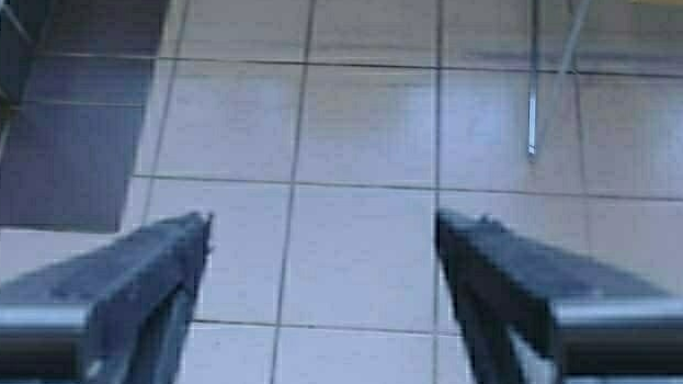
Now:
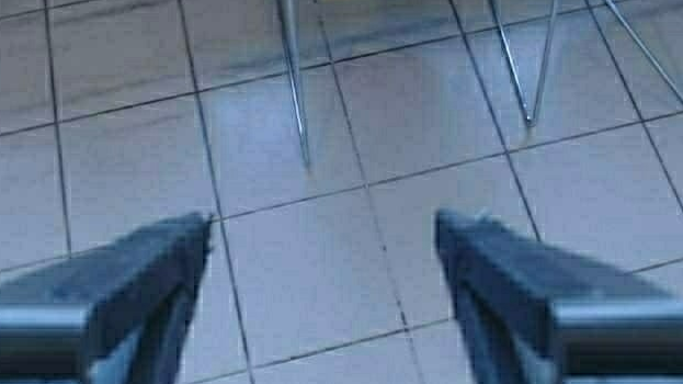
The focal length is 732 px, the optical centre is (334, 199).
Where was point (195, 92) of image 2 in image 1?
[437, 68]
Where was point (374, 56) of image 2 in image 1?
[619, 76]
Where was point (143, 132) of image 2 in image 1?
[381, 92]
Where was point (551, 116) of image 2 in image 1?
out of view
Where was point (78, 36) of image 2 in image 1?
out of view
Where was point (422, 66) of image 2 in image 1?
[666, 97]
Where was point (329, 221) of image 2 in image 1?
[540, 219]
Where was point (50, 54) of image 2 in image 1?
[313, 2]
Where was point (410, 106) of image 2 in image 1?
[645, 132]
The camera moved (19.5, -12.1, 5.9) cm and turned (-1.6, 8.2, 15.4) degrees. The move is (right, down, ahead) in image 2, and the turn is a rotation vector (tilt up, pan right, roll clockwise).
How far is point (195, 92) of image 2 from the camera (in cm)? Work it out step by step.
Same point in image 1: (437, 68)
Lens distortion: small
Without the rotation = (437, 68) rotated by (1.6, -8.2, -15.4) degrees = (292, 39)
Disparity in x = 292 - 195 = 97 px
Pixels from centre = 292 - 334 = -42 px
Depth = (focal length × move right - pixels from centre × move ahead) / disparity = (732 × 19.5 - (-42) × 5.9) / 97 = (14274 - (-247.8)) / 97 = 14521.8 / 97 = 149.7 cm
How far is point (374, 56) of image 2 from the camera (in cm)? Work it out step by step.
Same point in image 1: (619, 76)
Lens distortion: small
Without the rotation = (619, 76) rotated by (1.6, -8.2, -15.4) degrees = (463, 5)
Disparity in x = 463 - 374 = 89 px
Pixels from centre = 463 - 334 = 129 px
Depth = (focal length × move right - pixels from centre × move ahead) / disparity = (732 × 19.5 - 129 × 5.9) / 89 = (14274 - 761.1) / 89 = 13512.9 / 89 = 151.8 cm
